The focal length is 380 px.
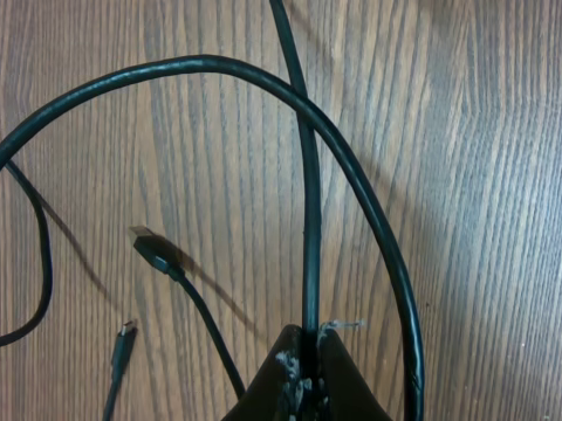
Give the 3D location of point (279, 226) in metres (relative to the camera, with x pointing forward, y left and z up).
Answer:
(0.228, 0.000, -0.009)

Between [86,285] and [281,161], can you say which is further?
[86,285]

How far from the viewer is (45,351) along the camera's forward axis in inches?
10.87

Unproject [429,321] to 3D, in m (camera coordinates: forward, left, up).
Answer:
(0.209, -0.085, -0.063)

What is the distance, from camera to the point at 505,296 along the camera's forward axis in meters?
0.198

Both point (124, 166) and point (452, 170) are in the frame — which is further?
point (124, 166)

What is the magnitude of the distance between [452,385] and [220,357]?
14.0cm

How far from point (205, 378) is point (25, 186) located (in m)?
0.176

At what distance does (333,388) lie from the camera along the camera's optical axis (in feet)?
0.204

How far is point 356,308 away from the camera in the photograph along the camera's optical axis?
220 millimetres

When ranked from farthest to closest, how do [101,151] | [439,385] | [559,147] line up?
1. [101,151]
2. [439,385]
3. [559,147]

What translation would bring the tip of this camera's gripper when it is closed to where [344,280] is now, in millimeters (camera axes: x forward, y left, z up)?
(125, -30, -7)

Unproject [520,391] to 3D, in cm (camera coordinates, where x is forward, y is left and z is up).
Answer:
(19.9, -13.4, -10.1)

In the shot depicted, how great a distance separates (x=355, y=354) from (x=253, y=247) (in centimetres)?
8.8

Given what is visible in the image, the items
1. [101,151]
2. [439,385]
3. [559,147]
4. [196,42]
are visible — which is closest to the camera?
[559,147]

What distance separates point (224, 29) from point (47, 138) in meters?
0.139

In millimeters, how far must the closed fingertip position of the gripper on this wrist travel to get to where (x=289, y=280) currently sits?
134

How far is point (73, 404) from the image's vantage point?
273 mm

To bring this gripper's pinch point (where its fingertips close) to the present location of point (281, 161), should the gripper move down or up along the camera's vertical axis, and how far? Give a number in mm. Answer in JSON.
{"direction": "up", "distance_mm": 63}

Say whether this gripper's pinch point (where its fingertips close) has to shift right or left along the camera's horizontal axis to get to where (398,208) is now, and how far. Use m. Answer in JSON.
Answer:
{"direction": "right", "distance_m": 0.059}

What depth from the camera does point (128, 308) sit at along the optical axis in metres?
0.258

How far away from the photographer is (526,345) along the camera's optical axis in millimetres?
197

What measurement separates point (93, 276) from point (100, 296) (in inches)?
0.55

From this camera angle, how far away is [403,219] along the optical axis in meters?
0.210

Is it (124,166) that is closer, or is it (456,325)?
(456,325)

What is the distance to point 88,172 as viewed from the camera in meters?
0.258

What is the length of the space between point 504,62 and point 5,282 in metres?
0.347
